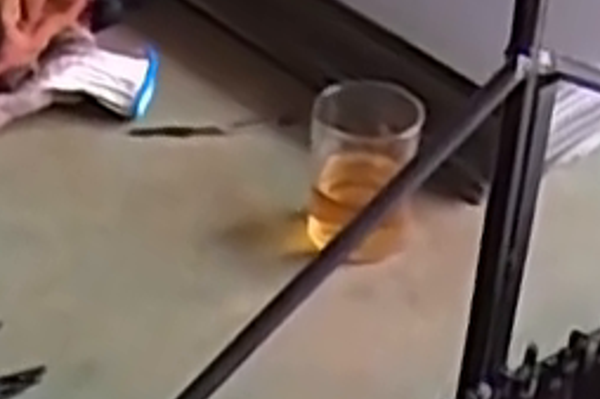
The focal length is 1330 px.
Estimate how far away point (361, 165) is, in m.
0.686
